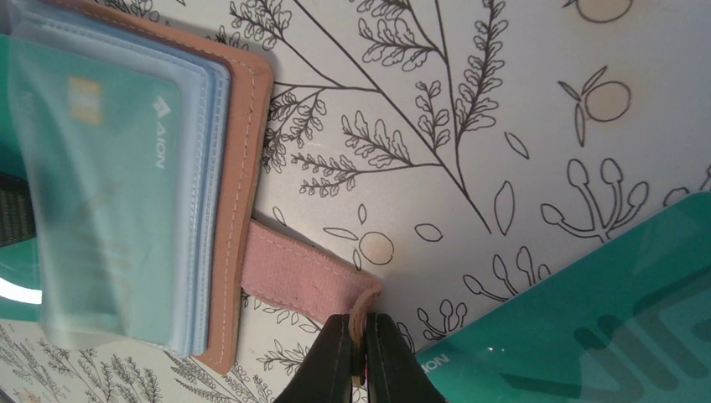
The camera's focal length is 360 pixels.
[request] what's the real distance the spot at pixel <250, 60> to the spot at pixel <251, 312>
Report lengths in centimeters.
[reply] 7.4 cm
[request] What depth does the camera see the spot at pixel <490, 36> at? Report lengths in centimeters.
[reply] 6.5 cm
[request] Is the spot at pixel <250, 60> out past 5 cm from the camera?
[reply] yes
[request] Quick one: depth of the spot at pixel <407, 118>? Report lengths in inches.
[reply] 3.0 in
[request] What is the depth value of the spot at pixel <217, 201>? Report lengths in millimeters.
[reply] 94 mm
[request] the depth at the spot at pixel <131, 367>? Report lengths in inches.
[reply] 6.0 in
